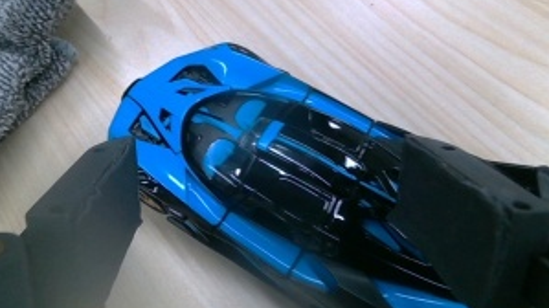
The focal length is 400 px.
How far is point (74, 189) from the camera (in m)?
0.07
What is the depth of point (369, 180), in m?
0.12
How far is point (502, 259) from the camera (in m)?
0.07
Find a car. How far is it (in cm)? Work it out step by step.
Position in the image: (268, 173)
Opposite edges: (274, 284), (379, 121)
Span in pixels = √((379 − 274)² + (284 − 121)²) = 194 px
True span ≈ 6.2 cm
Distance = focal length × true span / span in pixels = 400 × 6.2 / 194 = 12.8 cm
